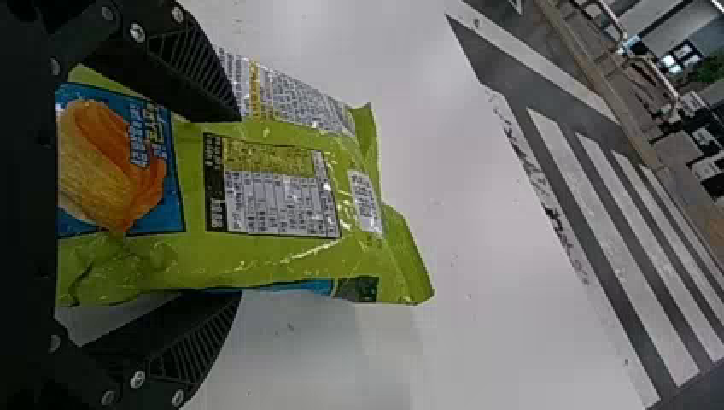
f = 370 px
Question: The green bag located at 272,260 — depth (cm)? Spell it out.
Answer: seventeen centimetres

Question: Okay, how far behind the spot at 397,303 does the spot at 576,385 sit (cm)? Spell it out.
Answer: eleven centimetres

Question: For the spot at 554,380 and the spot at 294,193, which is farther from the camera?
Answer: the spot at 554,380

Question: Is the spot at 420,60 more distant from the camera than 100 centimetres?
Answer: no

